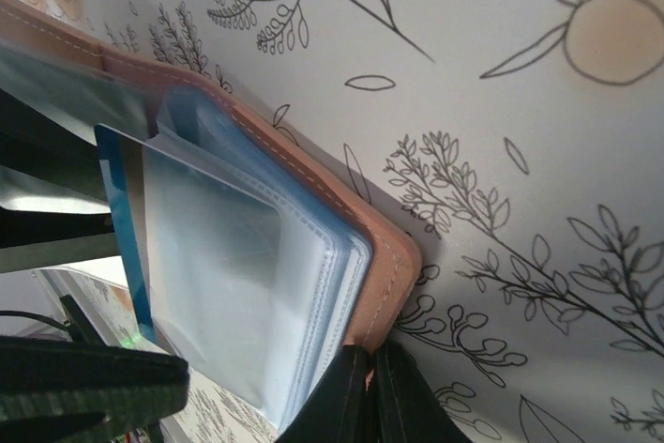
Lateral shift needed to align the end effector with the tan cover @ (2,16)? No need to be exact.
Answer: Left by 9 centimetres
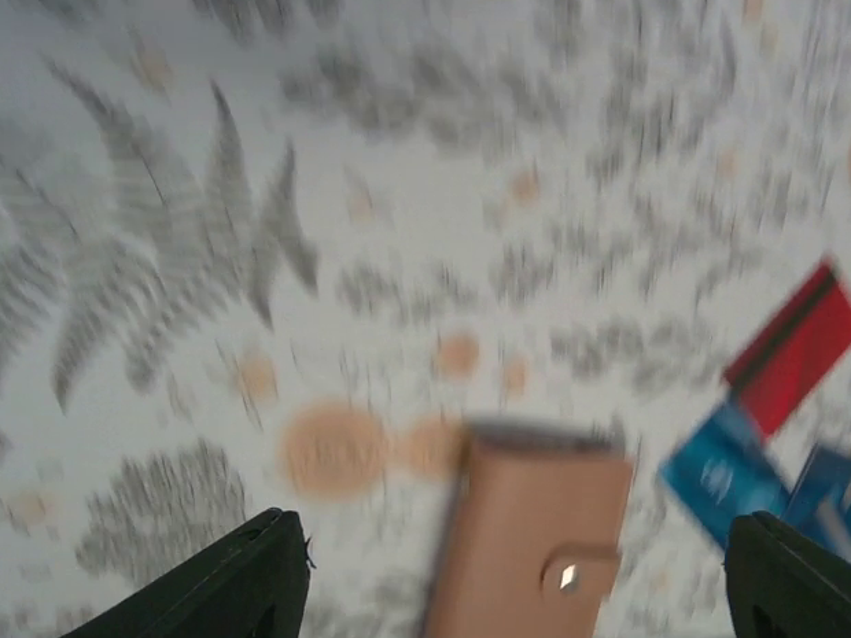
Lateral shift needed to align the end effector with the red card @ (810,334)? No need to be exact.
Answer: Right by 15 centimetres
